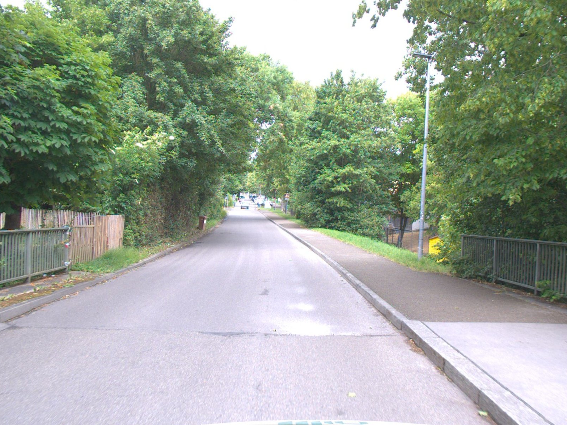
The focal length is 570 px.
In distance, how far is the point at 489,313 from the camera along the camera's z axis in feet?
27.7

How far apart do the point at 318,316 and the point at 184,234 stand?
21.5 metres

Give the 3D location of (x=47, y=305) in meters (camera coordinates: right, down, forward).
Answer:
(-3.82, 1.42, 9.32)

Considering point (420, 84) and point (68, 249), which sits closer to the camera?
point (68, 249)

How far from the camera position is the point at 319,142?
44.3 metres

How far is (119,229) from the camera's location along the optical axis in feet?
57.9

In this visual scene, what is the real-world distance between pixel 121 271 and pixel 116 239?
3212 millimetres

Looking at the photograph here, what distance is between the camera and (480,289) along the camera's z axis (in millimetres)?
11215

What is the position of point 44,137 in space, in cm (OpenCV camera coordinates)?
(-471, -142, 1135)

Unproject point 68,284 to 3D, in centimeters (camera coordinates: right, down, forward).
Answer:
(-430, 139, 1156)

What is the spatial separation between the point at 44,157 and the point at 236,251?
1275cm

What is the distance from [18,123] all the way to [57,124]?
0.81m

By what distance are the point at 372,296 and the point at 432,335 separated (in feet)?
11.4

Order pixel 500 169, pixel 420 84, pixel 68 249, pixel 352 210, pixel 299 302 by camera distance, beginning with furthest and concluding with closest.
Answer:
pixel 352 210 > pixel 420 84 > pixel 68 249 > pixel 299 302 > pixel 500 169

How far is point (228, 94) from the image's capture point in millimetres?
24045

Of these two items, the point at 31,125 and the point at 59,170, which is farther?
the point at 59,170

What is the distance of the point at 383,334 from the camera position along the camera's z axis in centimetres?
748

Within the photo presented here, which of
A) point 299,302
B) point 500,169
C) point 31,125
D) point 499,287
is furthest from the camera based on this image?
point 499,287

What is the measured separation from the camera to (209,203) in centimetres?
4142

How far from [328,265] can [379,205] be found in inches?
1262

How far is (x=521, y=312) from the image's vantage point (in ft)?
29.6

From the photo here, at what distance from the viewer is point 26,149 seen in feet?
35.8

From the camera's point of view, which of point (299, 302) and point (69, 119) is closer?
point (299, 302)
